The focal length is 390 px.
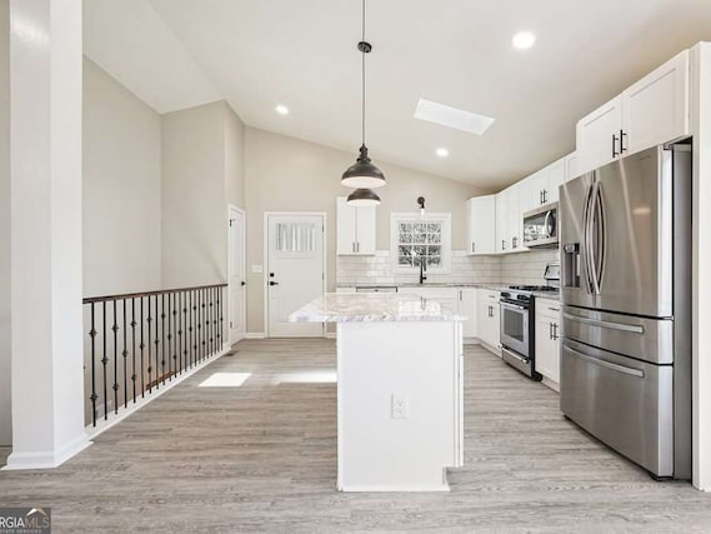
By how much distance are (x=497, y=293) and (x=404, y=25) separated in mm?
3280

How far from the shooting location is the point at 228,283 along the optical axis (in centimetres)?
573

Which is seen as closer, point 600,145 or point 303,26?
point 600,145

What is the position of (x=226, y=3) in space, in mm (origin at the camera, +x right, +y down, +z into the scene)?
(-1103, -2267, 3389)

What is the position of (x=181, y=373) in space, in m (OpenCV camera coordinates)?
(-1.89, 1.16, 4.31)

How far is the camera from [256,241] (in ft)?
21.3

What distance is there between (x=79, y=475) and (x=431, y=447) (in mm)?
1970

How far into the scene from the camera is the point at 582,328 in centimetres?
261

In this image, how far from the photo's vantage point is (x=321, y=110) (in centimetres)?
510

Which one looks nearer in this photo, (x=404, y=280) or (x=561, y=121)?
(x=561, y=121)

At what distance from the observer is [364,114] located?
181 inches

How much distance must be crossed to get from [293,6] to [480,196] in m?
4.01

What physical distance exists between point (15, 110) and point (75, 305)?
4.00ft

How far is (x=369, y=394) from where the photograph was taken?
206 cm

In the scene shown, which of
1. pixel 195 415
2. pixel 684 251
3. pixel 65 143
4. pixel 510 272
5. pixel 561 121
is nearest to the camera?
pixel 684 251

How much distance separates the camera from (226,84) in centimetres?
514

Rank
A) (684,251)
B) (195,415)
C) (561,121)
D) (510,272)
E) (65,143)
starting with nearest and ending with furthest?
(684,251) → (65,143) → (195,415) → (561,121) → (510,272)

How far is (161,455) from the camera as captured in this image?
246cm

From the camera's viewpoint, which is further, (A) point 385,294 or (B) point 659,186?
(A) point 385,294

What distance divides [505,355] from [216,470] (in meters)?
3.49

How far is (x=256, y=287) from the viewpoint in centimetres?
647

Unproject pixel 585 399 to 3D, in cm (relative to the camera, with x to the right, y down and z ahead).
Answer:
(158, 91, 261)

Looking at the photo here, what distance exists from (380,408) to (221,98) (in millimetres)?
5179
